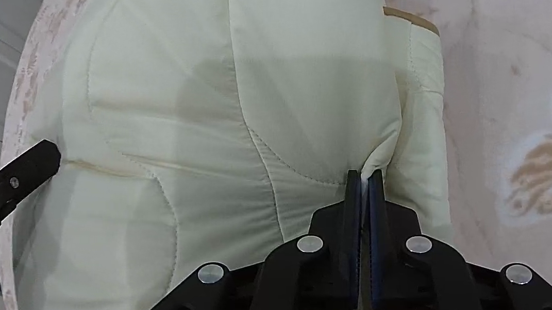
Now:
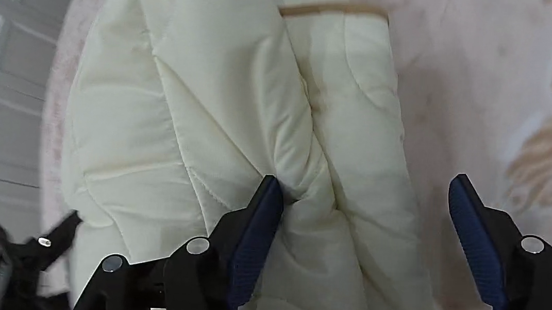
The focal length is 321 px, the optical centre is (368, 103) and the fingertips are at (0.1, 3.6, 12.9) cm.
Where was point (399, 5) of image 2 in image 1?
[425, 13]
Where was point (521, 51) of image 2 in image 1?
[532, 72]
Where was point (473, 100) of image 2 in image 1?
[485, 109]
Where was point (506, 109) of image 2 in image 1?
[515, 122]
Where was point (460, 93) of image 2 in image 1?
[474, 102]
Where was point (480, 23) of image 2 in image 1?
[498, 43]
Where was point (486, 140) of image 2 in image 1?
[494, 148]
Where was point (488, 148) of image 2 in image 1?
[496, 155]
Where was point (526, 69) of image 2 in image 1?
[535, 89]
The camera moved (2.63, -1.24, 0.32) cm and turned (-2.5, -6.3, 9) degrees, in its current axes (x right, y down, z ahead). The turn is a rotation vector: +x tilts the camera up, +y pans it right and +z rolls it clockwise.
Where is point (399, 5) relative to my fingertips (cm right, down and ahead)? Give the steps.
Match in image 1: (425, 13)
Lens distortion: small
Corrected for the turn = (425, 13) rotated by (2.5, 6.3, -9) degrees = (447, -16)
Parallax in x = 447 - 399 = 48 px
Pixels from centre = 447 - 368 = 79 px
Depth = (focal length · move right - pixels from centre · move ahead) / parallax = (321 · 2.63 - 79 · 0.32) / 48 = (844.23 - 25.28) / 48 = 818.95 / 48 = 17.1 cm
Right of the camera ≈ 1.7 cm
Down from the camera ≈ -5.4 cm
Offset = (right, down, depth) - fingertips = (1.7, -5.4, 17.1) - (0.1, 3.6, 12.9) = (1.6, -9.0, 4.2) cm
Between the fingers? no
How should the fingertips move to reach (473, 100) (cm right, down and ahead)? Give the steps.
Match in image 1: (485, 109)
Lens distortion: small
Corrected for the turn = (485, 109) rotated by (2.5, 6.3, -9) degrees = (525, 73)
Parallax in x = 525 - 473 = 52 px
Pixels from centre = 525 - 368 = 157 px
Depth = (focal length · move right - pixels from centre · move ahead) / parallax = (321 · 2.63 - 157 · 0.32) / 52 = (844.23 - 50.24) / 52 = 793.99 / 52 = 15.3 cm
Right of the camera ≈ 5.2 cm
Down from the camera ≈ -0.2 cm
Offset = (right, down, depth) - fingertips = (5.2, -0.2, 15.3) - (0.1, 3.6, 12.9) = (5.1, -3.8, 2.4) cm
Between the fingers? no
